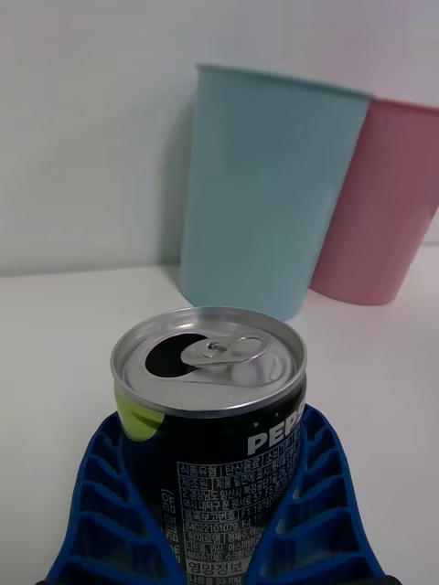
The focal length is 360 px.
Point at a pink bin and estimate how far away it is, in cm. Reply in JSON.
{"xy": [379, 201], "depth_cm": 38.7}
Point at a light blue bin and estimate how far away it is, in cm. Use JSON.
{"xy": [266, 186], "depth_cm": 30.9}
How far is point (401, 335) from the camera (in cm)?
40.7
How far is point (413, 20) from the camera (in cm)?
44.7
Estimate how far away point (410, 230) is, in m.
0.407
